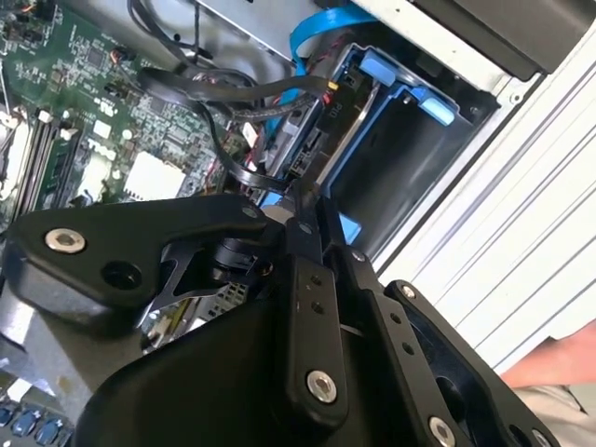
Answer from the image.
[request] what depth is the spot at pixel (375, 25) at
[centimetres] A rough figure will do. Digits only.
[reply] 16
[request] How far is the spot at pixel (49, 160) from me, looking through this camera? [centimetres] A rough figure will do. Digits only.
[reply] 32
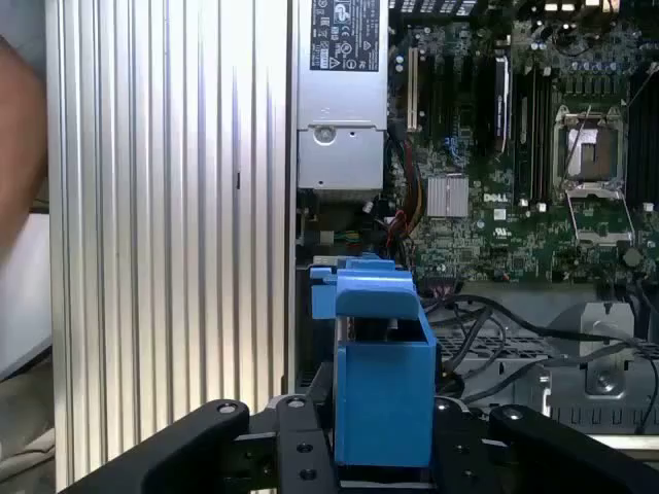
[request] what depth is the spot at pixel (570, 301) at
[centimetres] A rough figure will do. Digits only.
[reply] 46
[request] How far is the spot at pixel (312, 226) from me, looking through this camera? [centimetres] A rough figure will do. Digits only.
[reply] 34
